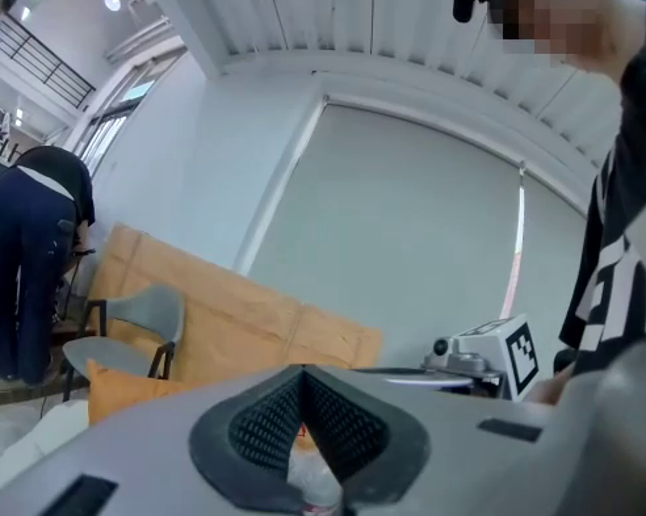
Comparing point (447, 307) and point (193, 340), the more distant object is point (447, 307).
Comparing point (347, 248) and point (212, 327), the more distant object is point (347, 248).
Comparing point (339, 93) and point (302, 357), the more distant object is point (339, 93).
